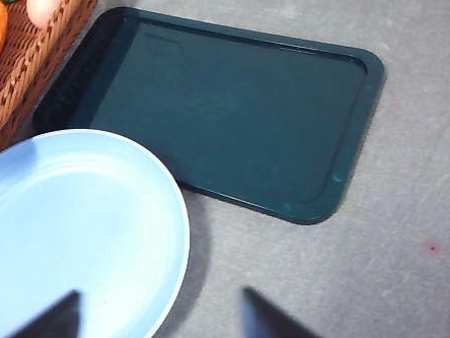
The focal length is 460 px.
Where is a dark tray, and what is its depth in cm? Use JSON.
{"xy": [218, 107], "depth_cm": 37.4}
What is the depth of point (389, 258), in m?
0.294
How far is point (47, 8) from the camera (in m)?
0.399
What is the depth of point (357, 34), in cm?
38.4
